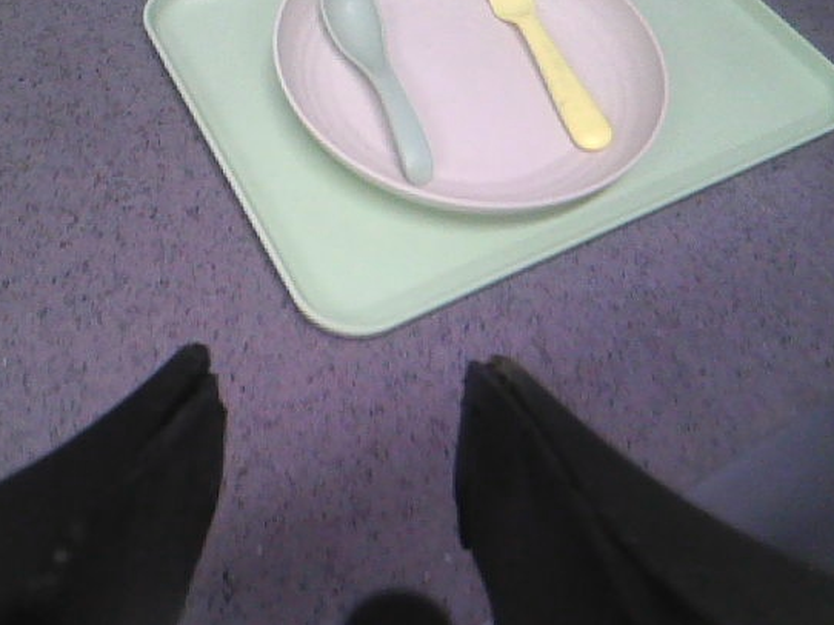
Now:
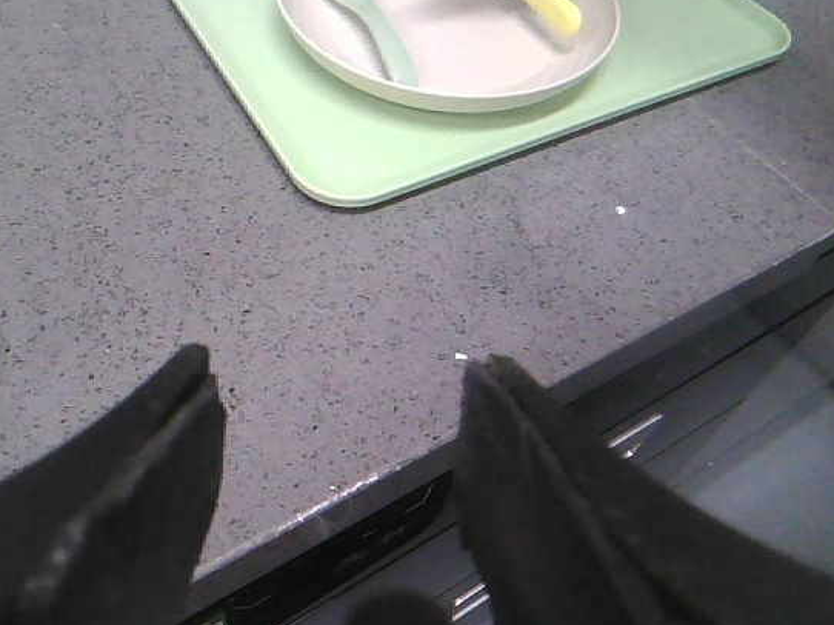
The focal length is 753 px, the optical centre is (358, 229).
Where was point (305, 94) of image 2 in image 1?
[308, 176]
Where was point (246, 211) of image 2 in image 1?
[242, 336]
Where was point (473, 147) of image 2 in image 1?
[495, 251]
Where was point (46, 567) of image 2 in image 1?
on the gripper
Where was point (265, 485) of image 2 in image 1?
out of view
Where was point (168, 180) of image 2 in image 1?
[154, 296]
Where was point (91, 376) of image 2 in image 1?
hidden
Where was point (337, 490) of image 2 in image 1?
out of view
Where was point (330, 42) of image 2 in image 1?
[335, 106]
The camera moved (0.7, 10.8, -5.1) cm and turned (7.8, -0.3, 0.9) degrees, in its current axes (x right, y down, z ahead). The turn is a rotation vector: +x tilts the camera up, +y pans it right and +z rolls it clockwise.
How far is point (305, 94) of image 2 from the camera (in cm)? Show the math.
Match in image 1: (308, 176)
Lens distortion: small
Corrected for the turn = (308, 176) rotated by (-7.8, 0.3, -0.9) degrees = (312, 279)
Disparity in y = 279 - 94 = 185 px
Pixels from centre = 279 - 229 = 50 px
Depth = (focal length * move down - pixels from centre * move ahead) / disparity = (753 * 10.8 - 50 * (-5.1)) / 185 = (8132.4 - (-255)) / 185 = 8387.4 / 185 = 45.3 cm
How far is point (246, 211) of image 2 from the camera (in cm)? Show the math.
Match in image 1: (242, 336)
Lens distortion: small
Corrected for the turn = (242, 336) rotated by (-7.8, 0.3, -0.9) degrees = (245, 445)
Disparity in y = 445 - 211 = 234 px
Pixels from centre = 445 - 229 = 216 px
Depth = (focal length * move down - pixels from centre * move ahead) / disparity = (753 * 10.8 - 216 * (-5.1)) / 234 = (8132.4 - (-1101.6)) / 234 = 9234 / 234 = 39.5 cm
